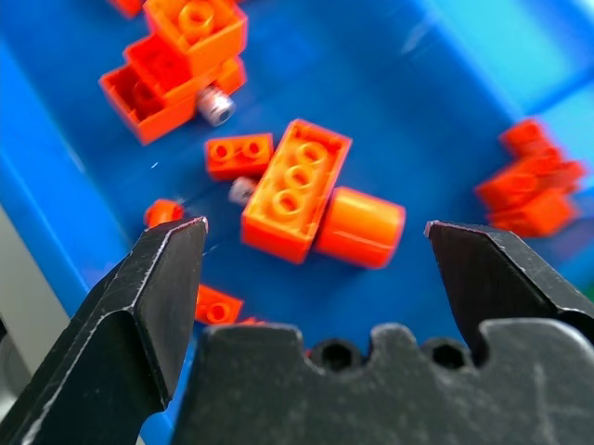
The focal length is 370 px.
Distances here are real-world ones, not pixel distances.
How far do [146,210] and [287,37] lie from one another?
120mm

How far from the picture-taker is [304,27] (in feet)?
0.661

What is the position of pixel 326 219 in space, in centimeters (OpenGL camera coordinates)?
(1.5, 0.1, -15.9)

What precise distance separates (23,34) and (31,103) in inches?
1.79

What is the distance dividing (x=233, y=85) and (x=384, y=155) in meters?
0.087

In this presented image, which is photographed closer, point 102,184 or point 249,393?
point 249,393

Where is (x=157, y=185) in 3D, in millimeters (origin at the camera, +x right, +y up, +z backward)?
(-69, 19, -186)

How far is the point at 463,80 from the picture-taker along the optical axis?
19.8 cm

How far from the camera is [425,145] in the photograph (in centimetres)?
19.2

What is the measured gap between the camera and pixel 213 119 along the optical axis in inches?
7.25

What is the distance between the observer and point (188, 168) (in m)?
0.188

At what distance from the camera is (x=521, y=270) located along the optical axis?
0.215 feet

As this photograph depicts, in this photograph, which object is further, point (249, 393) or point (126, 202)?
point (126, 202)

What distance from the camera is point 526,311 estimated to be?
64mm

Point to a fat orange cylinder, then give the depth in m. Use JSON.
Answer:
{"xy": [361, 226], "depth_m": 0.155}

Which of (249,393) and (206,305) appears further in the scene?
(206,305)

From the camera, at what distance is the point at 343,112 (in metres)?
0.196

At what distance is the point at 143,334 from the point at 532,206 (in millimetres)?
168
